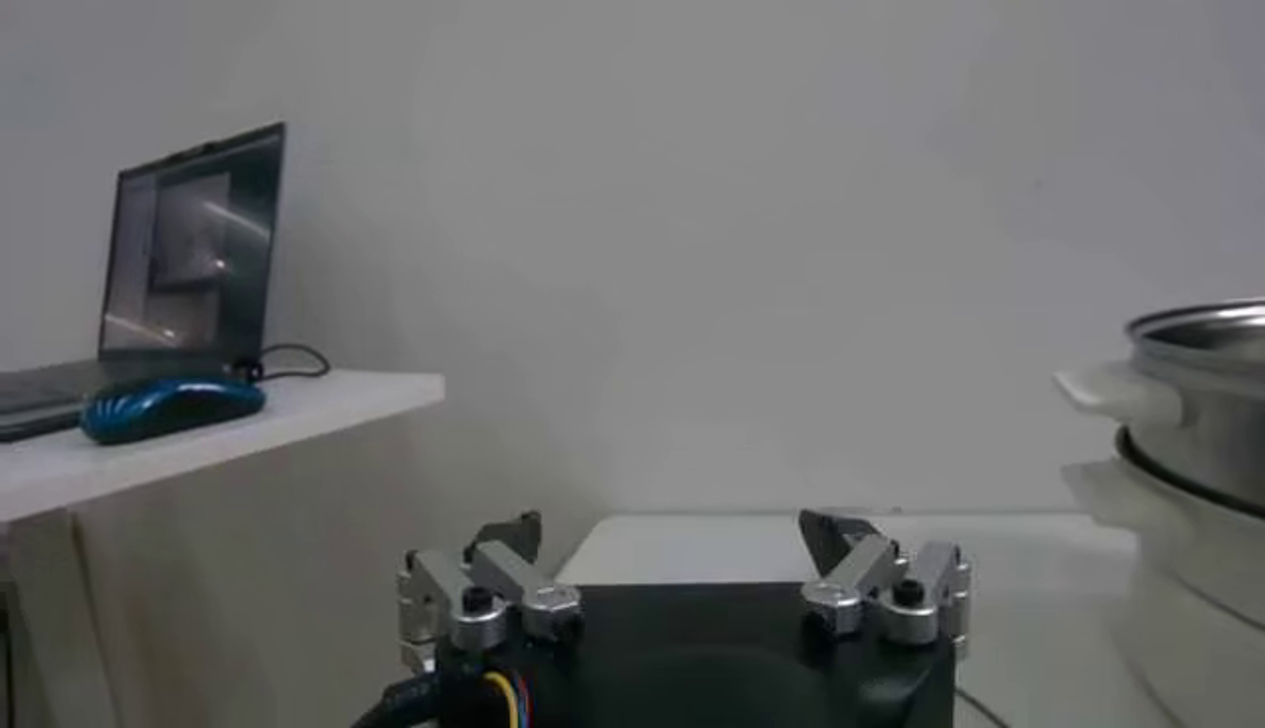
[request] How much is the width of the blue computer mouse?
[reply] 3.0 cm
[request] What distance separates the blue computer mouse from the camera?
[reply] 36.9 cm
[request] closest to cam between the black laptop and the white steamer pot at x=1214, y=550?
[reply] the white steamer pot
